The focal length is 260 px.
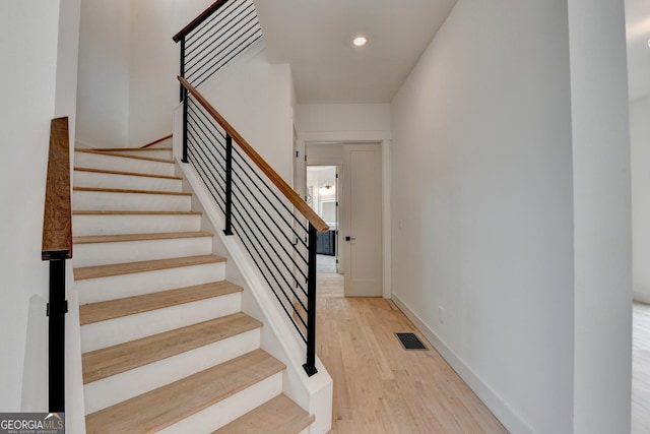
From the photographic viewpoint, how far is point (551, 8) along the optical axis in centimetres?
117

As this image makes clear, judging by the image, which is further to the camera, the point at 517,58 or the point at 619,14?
the point at 517,58

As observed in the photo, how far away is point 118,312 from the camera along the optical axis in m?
1.29

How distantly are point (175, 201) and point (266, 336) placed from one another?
149 cm

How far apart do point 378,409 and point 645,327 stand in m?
1.36

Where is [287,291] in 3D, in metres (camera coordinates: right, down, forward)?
(-0.41, 0.82, 2.86)

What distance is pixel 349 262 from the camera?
384cm

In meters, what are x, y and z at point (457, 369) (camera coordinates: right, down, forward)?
(0.99, 1.14, 1.93)

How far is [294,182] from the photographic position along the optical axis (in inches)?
117

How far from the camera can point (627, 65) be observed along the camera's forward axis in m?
0.98

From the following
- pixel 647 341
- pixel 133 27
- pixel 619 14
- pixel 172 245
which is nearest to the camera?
pixel 619 14

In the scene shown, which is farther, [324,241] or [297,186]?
[324,241]

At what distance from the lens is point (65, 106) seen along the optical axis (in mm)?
1286

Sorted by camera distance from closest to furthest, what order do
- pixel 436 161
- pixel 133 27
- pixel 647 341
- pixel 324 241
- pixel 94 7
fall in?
1. pixel 647 341
2. pixel 436 161
3. pixel 94 7
4. pixel 133 27
5. pixel 324 241

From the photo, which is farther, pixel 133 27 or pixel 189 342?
pixel 133 27

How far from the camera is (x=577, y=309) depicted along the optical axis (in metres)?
0.99

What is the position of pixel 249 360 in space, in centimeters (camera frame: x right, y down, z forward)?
(-43, 81, 146)

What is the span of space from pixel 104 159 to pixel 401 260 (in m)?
3.28

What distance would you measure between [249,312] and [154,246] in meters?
0.81

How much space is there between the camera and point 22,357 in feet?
2.26

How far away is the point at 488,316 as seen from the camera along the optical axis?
1.62 m

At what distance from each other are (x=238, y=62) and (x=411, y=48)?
1.81 metres

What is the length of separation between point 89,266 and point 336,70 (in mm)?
2768
